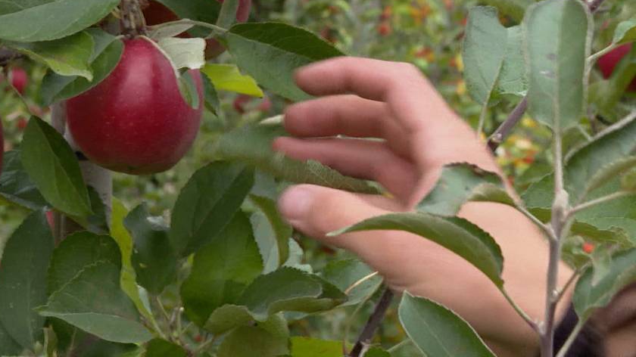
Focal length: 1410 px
**Question:** Can you tell how far the green leaf located at (445, 237) is from the camera? Roughly is fine.
**Answer:** 66 cm.

**Question:** Can you tell how far the spot at pixel (260, 150) is from the camera? Roughly is fine.
**Answer:** 84 cm.

**Question:** Can you tell how far the spot at pixel (515, 242) is from the camera? Roughly is fine.
**Answer:** 71 cm.

